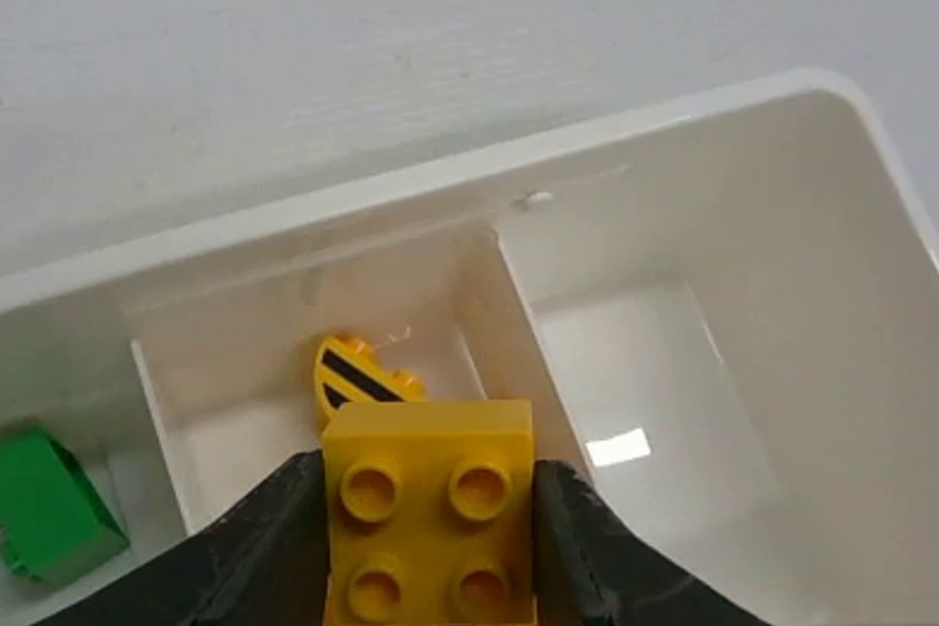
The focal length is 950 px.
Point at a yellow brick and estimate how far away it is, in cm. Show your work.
Location: (427, 477)
Endpoints: (427, 404), (431, 623)
Apparent span = sqrt((431 - 427)^2 + (623 - 404)^2) = 219 px
Physical span ≈ 3.3 cm
Distance from the camera = focal length * physical span / apparent span = 950 * 3.3 / 219 = 14.3 cm
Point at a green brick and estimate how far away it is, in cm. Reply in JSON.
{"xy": [32, 489], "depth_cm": 22.4}
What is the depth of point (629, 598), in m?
0.088
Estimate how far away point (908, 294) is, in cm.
21.8
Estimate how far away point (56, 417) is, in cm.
22.8
